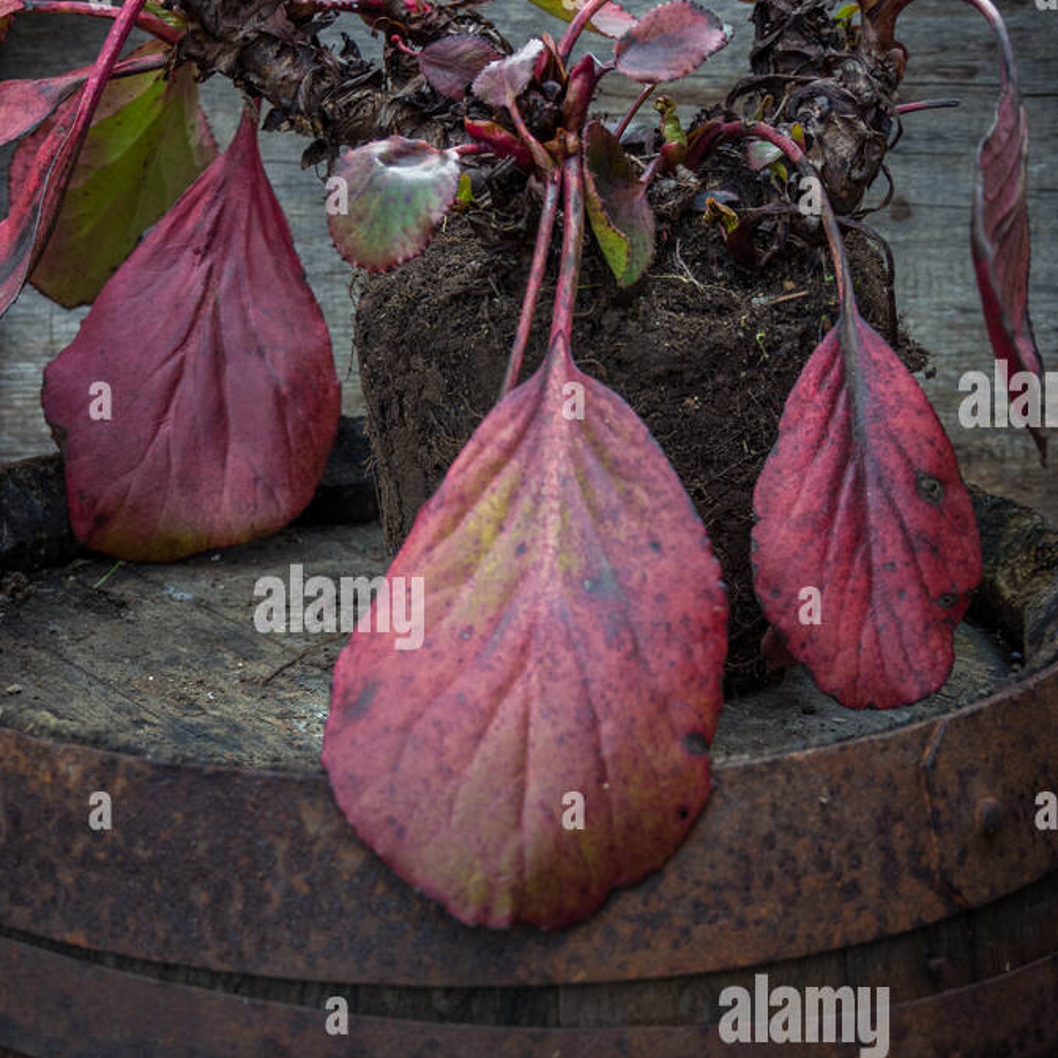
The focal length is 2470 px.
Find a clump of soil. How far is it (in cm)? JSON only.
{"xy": [623, 339], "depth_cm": 55.9}
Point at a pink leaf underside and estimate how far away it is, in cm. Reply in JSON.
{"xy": [540, 669], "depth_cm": 48.9}
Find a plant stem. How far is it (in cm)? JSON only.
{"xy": [533, 283], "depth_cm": 51.7}
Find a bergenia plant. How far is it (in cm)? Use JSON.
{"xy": [417, 130], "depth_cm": 56.9}
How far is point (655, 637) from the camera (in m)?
0.49
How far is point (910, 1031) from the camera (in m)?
0.51
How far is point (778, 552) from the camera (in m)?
0.52
